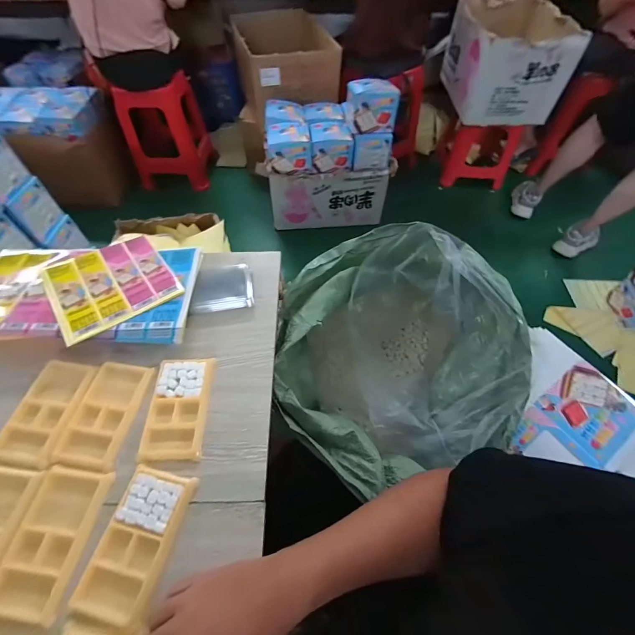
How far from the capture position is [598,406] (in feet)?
1.91

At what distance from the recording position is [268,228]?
191.8 cm

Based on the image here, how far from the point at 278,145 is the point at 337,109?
0.40m

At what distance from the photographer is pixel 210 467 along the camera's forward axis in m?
0.38

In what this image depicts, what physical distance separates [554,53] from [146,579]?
6.185 ft

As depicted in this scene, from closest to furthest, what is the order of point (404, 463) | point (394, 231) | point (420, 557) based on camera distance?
point (420, 557)
point (404, 463)
point (394, 231)

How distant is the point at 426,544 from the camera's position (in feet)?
1.14

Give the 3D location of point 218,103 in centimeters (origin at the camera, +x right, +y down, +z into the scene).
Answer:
(-60.8, -131.2, 190.8)

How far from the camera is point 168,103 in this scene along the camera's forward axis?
1.36 meters

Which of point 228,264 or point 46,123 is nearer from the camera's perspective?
point 228,264

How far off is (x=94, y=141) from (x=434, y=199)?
1659 mm

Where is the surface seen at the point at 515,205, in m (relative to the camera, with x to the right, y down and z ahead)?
(1.036, -0.585, 1.631)

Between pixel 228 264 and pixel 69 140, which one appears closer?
pixel 228 264

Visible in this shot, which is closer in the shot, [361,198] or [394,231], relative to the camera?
[394,231]

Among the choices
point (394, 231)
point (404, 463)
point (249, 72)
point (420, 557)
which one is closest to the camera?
point (420, 557)

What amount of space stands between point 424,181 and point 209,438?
1.80 meters

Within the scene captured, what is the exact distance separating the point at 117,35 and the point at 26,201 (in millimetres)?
795

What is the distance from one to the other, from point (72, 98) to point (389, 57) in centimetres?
141.6

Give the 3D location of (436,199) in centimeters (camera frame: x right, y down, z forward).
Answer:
(66.4, -65.7, 174.0)

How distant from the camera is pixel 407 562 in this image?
0.34m

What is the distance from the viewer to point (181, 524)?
348mm

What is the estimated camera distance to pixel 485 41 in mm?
1188

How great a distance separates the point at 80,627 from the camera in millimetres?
304
